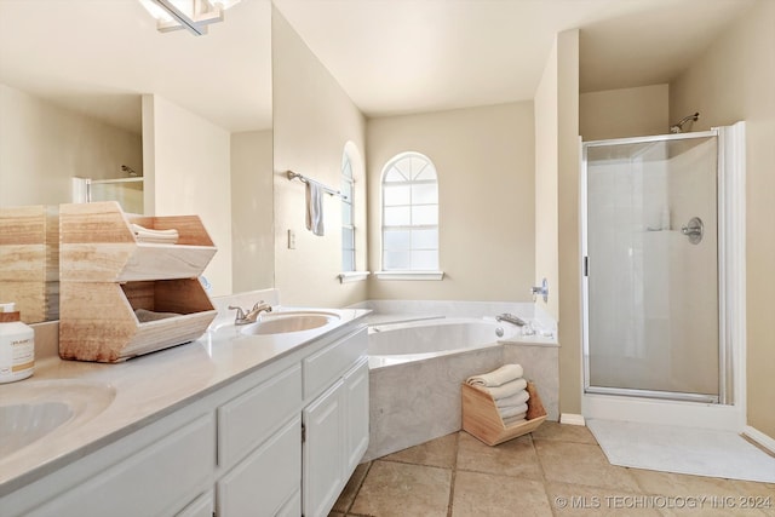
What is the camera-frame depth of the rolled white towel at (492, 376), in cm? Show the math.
Edges: (469, 384), (521, 366)
True span parallel to the image plane ≈ 32.4 cm
Span in pixels = sqrt((521 - 469)^2 + (384 - 366)^2) = 55 px
Focal length ≈ 360 px
Depth = focal length * true span / span in pixels = 360 * 32.4 / 55 = 212.1 cm
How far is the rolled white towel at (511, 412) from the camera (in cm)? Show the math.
Edges: (499, 413), (528, 408)
True span parallel to the image plane ≈ 16.9 cm
Span in pixels = sqrt((528 - 499)^2 + (413 - 408)^2) = 29 px
Depth = focal length * true span / span in pixels = 360 * 16.9 / 29 = 209.8 cm
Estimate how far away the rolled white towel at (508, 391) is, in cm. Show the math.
Edges: (485, 391), (526, 380)
True span parallel to the image plane ≈ 23.7 cm
Span in pixels = sqrt((526 - 485)^2 + (391 - 380)^2) = 42 px
Depth = focal length * true span / span in pixels = 360 * 23.7 / 42 = 203.1 cm
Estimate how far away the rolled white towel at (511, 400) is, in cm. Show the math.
Edges: (496, 406), (529, 394)
True span parallel to the image plane ≈ 19.9 cm
Span in pixels = sqrt((529 - 496)^2 + (406 - 394)^2) = 35 px
Depth = focal length * true span / span in pixels = 360 * 19.9 / 35 = 204.7 cm
